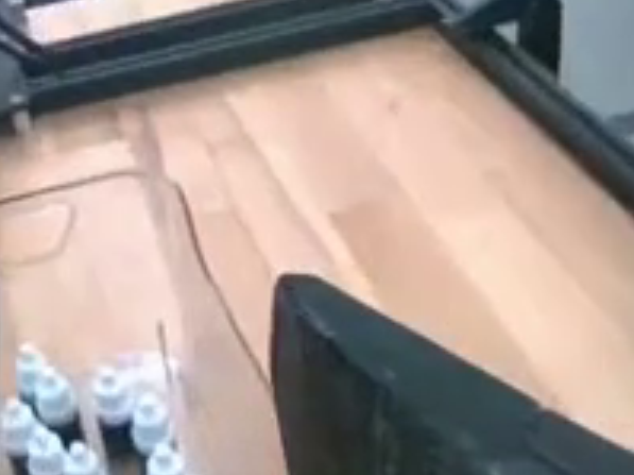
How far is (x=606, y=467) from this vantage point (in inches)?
3.00

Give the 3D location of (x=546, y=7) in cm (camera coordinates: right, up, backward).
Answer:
(15.2, 16.0, -76.8)

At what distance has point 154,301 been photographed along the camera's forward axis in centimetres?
57.2

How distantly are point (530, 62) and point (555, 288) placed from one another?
0.681 ft

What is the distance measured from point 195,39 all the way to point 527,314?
0.353 m

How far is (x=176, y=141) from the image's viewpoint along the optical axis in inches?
27.76

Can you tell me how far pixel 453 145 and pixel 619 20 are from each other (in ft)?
7.039

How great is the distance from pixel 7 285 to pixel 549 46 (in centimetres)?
42.0

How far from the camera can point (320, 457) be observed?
100mm

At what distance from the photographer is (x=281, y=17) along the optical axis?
80.7 cm

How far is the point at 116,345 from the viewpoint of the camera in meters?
0.545

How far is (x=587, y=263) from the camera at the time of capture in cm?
58.8

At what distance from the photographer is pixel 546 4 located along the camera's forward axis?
76.7cm

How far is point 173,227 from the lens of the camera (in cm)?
62.6

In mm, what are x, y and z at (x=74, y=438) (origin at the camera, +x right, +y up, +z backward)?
(-111, -94, -473)

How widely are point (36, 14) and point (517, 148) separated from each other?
0.433m

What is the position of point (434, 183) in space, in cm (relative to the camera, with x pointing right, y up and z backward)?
(6.5, 3.3, -65.1)
